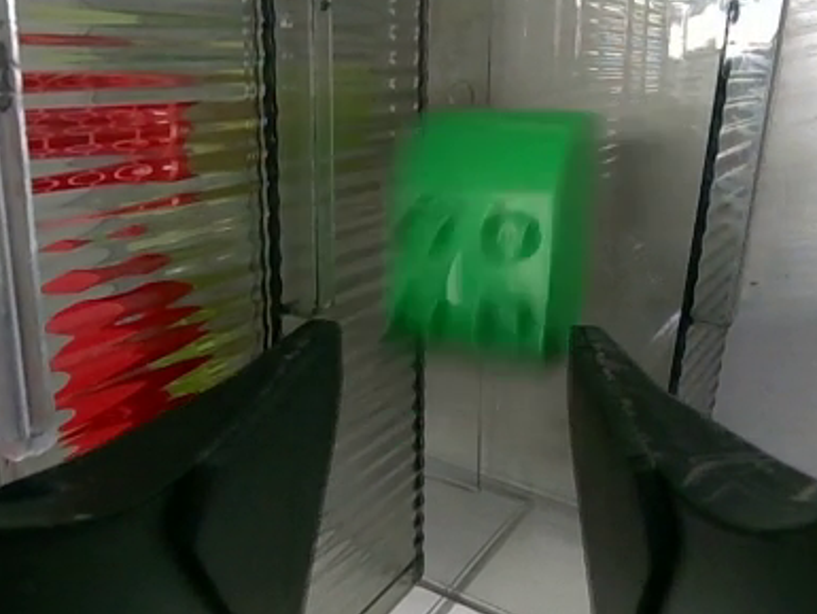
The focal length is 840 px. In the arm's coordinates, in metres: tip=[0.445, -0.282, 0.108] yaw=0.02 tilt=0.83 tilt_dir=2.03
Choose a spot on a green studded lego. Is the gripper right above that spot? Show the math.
Green studded lego: at (493, 181)
Spot straight below the gripper: (498, 316)
Offset right in the picture ≈ -0.003 m
Offset up in the picture ≈ 0.026 m
Picture right, in the arm's axes = (cos(yaw), sin(yaw)) = (cos(0.02), sin(0.02)) = (1.000, 0.020)
Picture up, in the arm's axes = (-sin(yaw), cos(yaw)) = (-0.020, 1.000)
Move = offset right × picture right + offset up × picture up = -0.003 × (1.000, 0.020) + 0.026 × (-0.020, 1.000) = (-0.004, 0.026) m
Target = tip + move = (0.445, -0.282) + (-0.004, 0.026) = (0.441, -0.256) m
Distance to move = √((-0.004)² + 0.026²) = 0.026 m
Lined up (within 0.02 m)? 0.026 ≥ 0.02, so no
